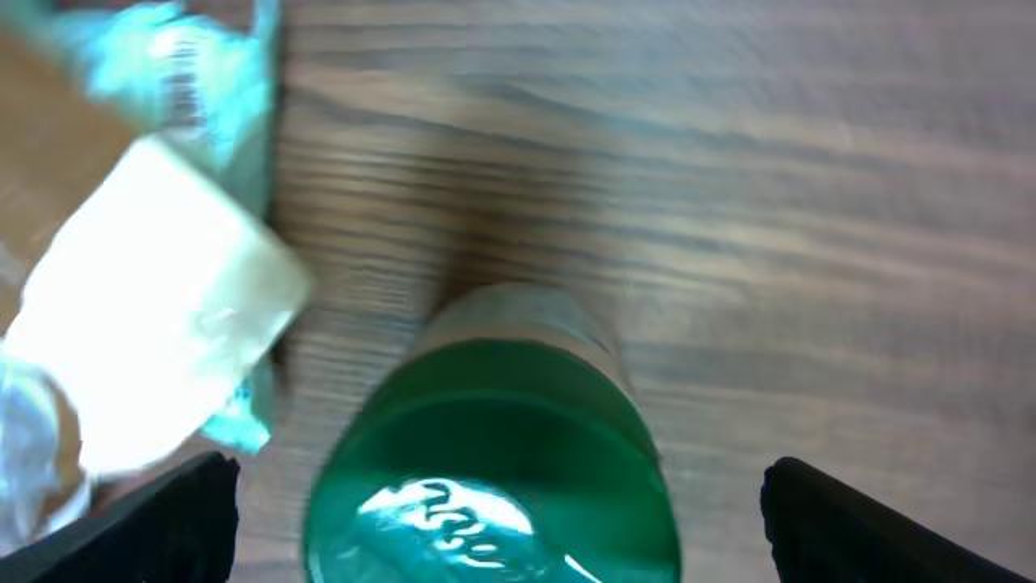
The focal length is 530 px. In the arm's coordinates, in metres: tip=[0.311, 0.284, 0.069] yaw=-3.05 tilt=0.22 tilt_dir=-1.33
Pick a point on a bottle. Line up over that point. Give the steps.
Bottle: pixel (492, 470)
Spot straight below the gripper: (512, 481)
Gap right in the image ≈ -0.002 m
Gap up in the image ≈ 0.012 m
Image right, in the arm's axes = (cos(yaw), sin(yaw)) = (cos(-3.05), sin(-3.05)) = (-0.996, -0.091)
Image up, in the arm's axes = (-sin(yaw), cos(yaw)) = (0.091, -0.996)
Move = gap right × image right + gap up × image up = -0.002 × (-0.996, -0.091) + 0.012 × (0.091, -0.996) = (0.003, -0.012) m
New position = tip + move = (0.311, 0.284) + (0.003, -0.012) = (0.314, 0.272) m
Distance to move = √(0.003² + (-0.012)²) = 0.012 m
Lined up before moving (within 0.02 m)? 0.012 < 0.02, so yes
